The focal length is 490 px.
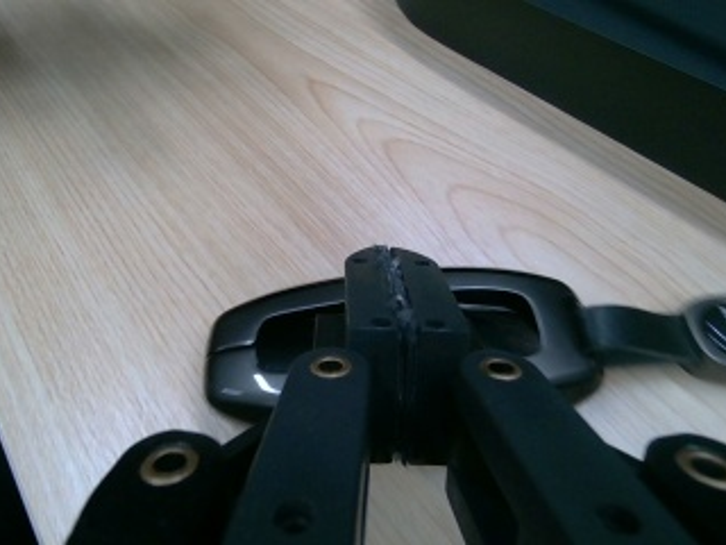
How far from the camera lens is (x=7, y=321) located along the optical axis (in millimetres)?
132

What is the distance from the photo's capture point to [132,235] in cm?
14.9

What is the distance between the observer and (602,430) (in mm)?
112

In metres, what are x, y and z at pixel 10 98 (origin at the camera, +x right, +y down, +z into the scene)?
(-0.142, -0.070, 0.192)

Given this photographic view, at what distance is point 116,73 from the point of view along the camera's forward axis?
0.198 m

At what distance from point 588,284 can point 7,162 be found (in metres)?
0.195

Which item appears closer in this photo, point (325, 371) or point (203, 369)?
point (325, 371)

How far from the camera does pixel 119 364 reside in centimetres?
12.4

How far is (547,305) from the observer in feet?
0.313

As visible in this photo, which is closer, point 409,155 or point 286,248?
point 286,248

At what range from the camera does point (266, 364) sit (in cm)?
9.5

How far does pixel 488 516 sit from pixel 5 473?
113 millimetres

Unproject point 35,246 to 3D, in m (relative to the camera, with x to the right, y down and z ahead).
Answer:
(-0.101, -0.008, 0.147)

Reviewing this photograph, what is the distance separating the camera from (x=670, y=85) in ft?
0.466

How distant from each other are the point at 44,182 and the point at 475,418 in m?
0.165

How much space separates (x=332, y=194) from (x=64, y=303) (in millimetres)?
84

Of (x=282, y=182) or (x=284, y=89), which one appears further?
(x=284, y=89)

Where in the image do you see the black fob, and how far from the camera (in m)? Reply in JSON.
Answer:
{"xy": [264, 339], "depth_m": 0.098}
